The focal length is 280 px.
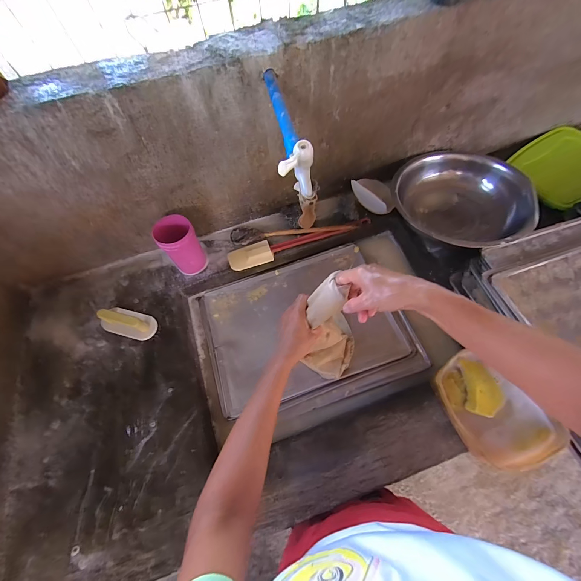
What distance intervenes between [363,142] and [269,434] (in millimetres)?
676

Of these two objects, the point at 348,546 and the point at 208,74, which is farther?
the point at 208,74

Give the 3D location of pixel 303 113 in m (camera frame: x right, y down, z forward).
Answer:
(0.027, -0.366, 0.578)

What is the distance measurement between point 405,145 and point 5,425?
1122 millimetres

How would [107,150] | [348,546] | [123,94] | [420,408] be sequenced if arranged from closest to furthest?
[348,546] → [123,94] → [107,150] → [420,408]

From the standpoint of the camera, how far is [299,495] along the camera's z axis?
516mm

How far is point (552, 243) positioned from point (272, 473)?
2.470 feet

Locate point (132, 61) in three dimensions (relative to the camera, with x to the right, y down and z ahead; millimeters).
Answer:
(-264, -382, 465)

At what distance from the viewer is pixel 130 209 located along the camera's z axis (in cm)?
63.6

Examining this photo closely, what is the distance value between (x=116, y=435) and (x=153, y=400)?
0.10 m

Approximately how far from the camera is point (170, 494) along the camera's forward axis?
0.52 metres

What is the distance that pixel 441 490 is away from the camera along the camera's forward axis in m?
1.06

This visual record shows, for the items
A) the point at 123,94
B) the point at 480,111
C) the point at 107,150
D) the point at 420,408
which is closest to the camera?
the point at 123,94

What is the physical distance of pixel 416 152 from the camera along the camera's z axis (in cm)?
76.4

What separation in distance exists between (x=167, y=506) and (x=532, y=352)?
0.63 metres

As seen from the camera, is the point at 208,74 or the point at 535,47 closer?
the point at 208,74

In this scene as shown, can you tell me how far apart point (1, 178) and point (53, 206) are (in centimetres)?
8.6

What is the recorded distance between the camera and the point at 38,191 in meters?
0.54

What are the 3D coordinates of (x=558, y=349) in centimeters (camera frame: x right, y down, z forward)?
(27.0, 6.0, 28.1)

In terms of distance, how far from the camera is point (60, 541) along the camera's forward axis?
1.642 ft

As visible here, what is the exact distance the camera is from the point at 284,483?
54.5 centimetres

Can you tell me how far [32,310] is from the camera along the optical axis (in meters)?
0.72

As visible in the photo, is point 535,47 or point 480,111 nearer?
point 535,47
